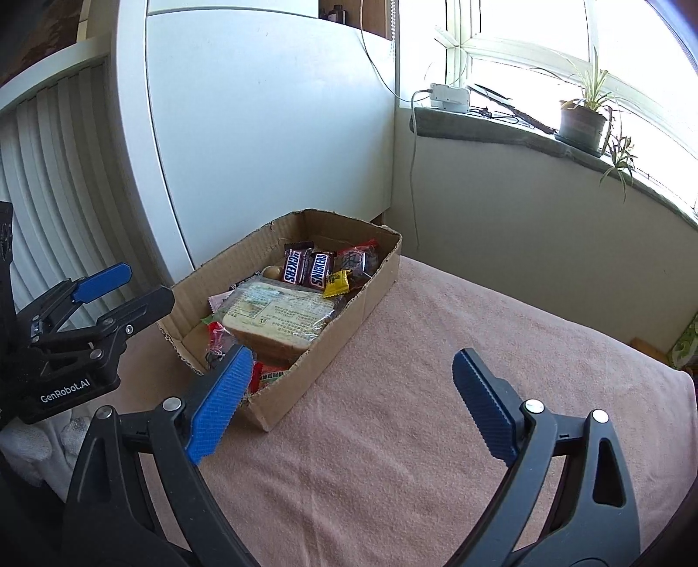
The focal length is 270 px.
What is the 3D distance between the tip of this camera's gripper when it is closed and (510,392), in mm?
78

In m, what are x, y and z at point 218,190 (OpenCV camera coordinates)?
(-0.186, -0.119, 0.335)

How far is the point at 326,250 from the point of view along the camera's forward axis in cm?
39.6

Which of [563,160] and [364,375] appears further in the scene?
[563,160]

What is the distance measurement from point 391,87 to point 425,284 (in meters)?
0.570

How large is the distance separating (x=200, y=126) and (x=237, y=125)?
61 mm

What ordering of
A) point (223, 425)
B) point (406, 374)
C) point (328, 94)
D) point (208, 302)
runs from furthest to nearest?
1. point (328, 94)
2. point (208, 302)
3. point (406, 374)
4. point (223, 425)

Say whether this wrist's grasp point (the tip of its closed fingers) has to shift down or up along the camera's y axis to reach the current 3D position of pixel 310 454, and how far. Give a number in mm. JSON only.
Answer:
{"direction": "down", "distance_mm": 105}

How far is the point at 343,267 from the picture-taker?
316 millimetres

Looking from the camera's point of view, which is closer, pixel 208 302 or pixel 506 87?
pixel 208 302

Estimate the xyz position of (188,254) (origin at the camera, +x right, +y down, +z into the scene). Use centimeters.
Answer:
(-22.9, -2.9, 33.1)

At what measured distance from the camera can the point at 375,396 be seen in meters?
0.221

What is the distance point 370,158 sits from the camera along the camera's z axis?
0.634 meters

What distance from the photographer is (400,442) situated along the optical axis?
0.186m

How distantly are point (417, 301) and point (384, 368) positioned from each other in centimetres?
10.2

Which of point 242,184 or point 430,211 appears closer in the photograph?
point 242,184

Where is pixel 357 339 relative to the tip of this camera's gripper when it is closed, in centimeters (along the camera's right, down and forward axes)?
(0.7, 3.0, 14.4)

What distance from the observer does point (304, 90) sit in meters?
0.381

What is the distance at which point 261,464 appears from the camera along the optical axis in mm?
165

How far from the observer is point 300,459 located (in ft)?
0.562

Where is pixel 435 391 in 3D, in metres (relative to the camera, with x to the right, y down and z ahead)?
(0.078, 0.107, 0.221)

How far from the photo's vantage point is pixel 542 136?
45.4cm

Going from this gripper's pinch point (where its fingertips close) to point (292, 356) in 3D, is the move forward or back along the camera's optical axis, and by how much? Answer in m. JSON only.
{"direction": "forward", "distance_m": 0.091}

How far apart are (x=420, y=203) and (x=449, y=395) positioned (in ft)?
2.036

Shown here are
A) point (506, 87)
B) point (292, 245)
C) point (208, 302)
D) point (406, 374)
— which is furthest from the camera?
point (506, 87)

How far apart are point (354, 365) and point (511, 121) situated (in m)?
0.951

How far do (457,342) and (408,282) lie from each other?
0.107 meters
